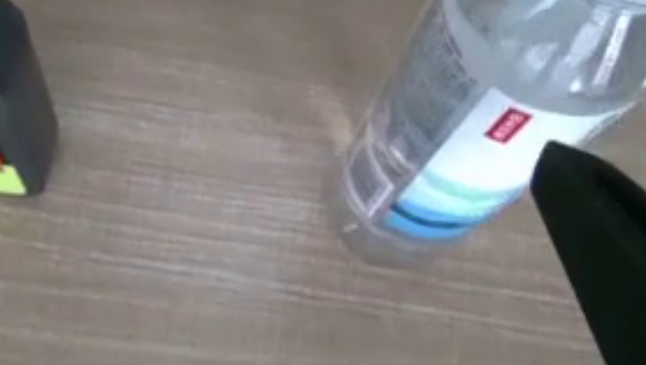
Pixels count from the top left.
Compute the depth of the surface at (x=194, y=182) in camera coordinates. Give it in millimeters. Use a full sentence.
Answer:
The surface at (x=194, y=182) lies at roughly 319 mm from the camera.
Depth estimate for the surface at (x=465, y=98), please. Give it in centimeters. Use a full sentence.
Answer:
The z-distance from the camera to the surface at (x=465, y=98) is 19.1 cm.
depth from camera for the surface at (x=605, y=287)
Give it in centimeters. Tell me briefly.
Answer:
The surface at (x=605, y=287) is at a depth of 10.6 cm.
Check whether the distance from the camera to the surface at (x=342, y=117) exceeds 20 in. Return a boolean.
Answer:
False
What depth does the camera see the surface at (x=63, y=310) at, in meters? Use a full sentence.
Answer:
Seen from the camera, the surface at (x=63, y=310) lies at a depth of 0.290 m.
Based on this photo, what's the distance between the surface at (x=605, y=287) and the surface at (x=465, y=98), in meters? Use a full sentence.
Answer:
A straight line from the surface at (x=605, y=287) to the surface at (x=465, y=98) would be 0.091 m long.
